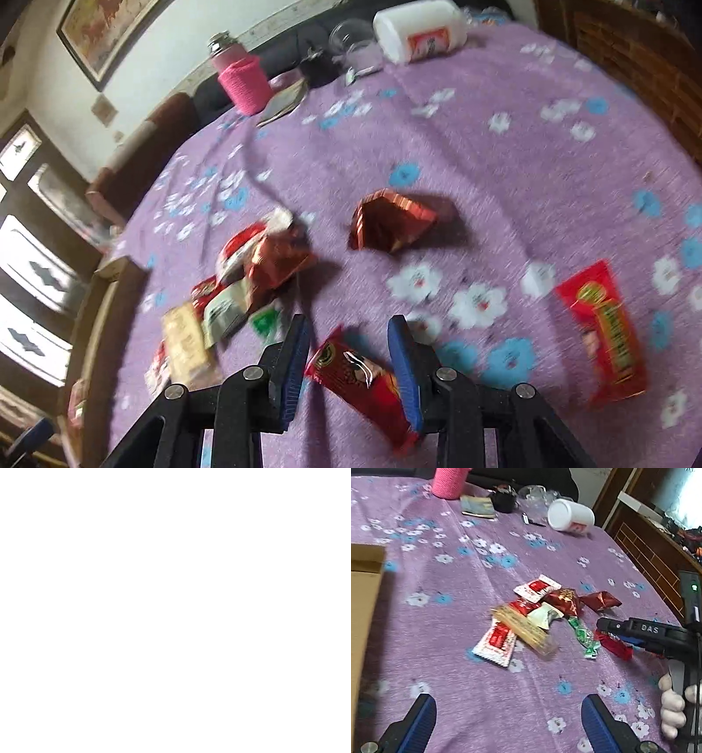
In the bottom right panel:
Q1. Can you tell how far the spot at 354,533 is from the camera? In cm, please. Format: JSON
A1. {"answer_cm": 31.6}

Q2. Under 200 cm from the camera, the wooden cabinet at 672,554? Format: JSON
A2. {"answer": true}

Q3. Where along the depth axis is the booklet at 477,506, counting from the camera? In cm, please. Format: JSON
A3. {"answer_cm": 54.7}

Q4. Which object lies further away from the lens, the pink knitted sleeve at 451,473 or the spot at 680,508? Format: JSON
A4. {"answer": "spot at 680,508"}

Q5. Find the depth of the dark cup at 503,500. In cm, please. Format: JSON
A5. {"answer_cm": 57.7}

